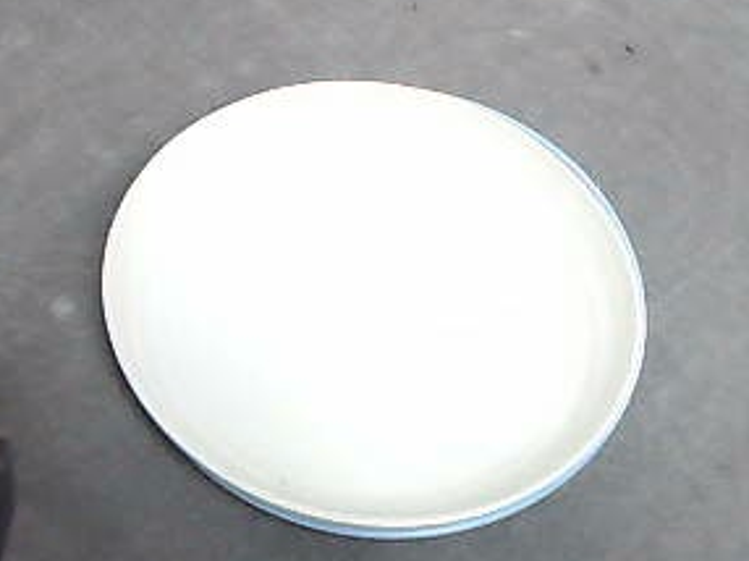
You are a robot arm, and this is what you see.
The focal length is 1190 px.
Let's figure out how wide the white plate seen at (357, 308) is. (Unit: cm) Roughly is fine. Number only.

21

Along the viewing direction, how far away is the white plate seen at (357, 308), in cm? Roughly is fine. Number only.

48

